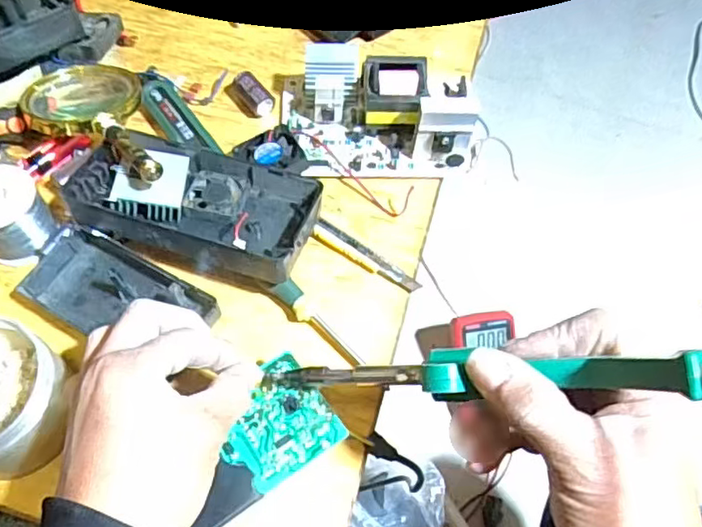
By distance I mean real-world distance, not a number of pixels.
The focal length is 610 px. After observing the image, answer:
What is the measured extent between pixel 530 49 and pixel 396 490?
3.196 feet

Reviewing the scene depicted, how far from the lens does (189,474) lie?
0.281 metres

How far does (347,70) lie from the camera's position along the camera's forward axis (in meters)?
0.494

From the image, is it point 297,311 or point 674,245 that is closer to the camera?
point 297,311

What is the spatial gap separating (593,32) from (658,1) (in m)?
0.176

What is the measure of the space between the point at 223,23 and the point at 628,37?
1.090 metres

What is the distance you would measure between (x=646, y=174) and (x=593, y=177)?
0.095 metres

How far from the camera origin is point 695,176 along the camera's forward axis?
1188mm

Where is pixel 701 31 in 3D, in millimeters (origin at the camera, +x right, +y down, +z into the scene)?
(760, -503, 1344)

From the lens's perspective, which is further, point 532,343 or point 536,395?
point 532,343

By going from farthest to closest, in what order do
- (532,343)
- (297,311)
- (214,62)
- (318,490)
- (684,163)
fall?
(684,163)
(214,62)
(297,311)
(318,490)
(532,343)

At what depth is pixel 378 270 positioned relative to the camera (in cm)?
44.4

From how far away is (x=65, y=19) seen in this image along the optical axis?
50.5 cm

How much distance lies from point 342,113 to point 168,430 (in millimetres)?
308

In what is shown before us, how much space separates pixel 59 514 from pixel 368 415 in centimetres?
19.7

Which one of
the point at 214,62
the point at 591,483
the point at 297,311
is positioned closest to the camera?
the point at 591,483

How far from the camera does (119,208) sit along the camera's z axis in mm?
418

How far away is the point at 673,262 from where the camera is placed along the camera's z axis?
1.111 m

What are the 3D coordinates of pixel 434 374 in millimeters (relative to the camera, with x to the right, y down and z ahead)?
(40, 53, 291)

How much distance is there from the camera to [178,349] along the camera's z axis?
324 millimetres

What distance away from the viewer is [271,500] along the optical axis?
37.6 centimetres

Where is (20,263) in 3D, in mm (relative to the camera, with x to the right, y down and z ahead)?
(-242, 0, 440)

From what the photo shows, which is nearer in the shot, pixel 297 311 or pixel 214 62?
pixel 297 311
